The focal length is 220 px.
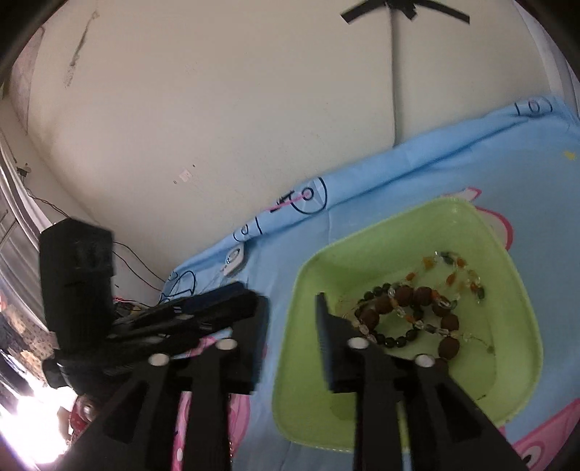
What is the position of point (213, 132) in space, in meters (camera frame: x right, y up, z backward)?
(-0.138, 0.203, -0.339)

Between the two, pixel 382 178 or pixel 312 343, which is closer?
pixel 312 343

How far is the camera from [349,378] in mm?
66

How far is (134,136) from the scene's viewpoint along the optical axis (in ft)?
1.17

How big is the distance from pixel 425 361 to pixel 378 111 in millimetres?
320

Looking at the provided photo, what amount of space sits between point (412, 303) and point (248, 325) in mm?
127

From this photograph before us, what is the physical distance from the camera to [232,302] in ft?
0.41

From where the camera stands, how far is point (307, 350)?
173 mm

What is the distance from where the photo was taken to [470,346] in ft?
0.34

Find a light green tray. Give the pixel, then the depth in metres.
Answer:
[471, 217], 0.123 metres

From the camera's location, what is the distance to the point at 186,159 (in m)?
0.39

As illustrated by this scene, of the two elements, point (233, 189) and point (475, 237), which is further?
point (233, 189)

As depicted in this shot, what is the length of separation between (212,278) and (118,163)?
15.63 inches

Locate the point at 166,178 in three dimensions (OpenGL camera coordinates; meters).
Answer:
(-0.284, 0.157, -0.432)

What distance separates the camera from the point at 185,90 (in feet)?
0.92

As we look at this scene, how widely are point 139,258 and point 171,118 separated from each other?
0.63 meters

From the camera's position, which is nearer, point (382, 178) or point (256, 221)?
point (382, 178)

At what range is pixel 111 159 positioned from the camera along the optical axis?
1.343ft
